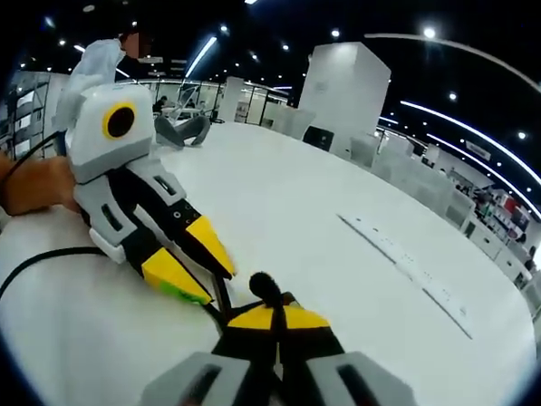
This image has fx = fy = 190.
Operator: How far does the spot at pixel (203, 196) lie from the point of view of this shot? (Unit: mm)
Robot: About 271 millimeters.
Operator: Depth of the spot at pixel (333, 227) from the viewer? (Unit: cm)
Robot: About 27.4 centimeters.
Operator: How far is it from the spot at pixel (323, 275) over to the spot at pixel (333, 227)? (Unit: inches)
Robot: About 4.4 inches.
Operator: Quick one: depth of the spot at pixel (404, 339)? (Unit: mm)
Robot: About 109 millimeters.
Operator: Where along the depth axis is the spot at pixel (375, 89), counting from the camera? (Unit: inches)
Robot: About 98.0 inches.
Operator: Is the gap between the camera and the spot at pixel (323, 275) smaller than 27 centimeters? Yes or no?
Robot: Yes.
